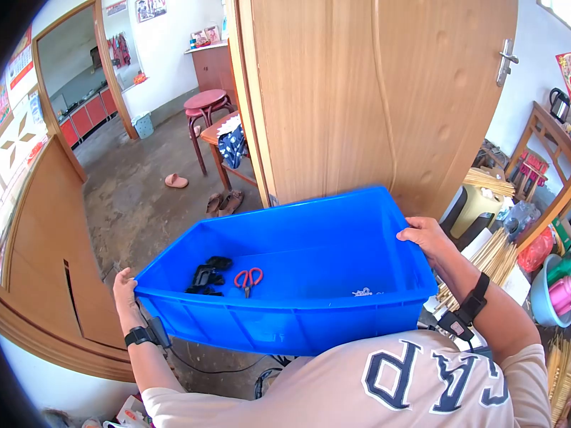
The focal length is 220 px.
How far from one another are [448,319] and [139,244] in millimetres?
1404

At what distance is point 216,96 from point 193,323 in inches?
46.91

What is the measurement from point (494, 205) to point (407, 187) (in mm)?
612

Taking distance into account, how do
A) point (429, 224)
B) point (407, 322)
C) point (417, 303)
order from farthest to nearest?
point (429, 224) → point (407, 322) → point (417, 303)

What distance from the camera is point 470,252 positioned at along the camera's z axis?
64.1 cm

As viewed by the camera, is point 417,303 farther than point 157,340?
No

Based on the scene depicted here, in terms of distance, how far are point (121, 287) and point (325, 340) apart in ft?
1.424

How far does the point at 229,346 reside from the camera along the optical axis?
1.349 feet

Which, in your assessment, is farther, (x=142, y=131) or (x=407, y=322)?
(x=142, y=131)

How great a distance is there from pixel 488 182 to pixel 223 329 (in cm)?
122.9

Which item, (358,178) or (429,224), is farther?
(358,178)

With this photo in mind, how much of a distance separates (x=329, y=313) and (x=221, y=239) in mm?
536

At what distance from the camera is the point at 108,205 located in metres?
1.305

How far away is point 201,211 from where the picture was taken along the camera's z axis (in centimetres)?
118.3

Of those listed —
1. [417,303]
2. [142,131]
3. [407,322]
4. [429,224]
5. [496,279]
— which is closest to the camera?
[417,303]

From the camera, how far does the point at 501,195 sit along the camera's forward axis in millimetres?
712

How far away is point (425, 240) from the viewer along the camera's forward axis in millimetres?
304

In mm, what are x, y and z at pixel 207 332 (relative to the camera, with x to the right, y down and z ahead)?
(-175, 256, 407)

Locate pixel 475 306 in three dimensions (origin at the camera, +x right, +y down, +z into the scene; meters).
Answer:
(0.278, 0.142, 0.212)

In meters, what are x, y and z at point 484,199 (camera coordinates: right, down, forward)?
(0.965, -0.068, 0.743)

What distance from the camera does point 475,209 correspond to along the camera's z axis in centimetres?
79.0

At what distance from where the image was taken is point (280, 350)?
0.369 meters

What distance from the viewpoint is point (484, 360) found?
140 mm
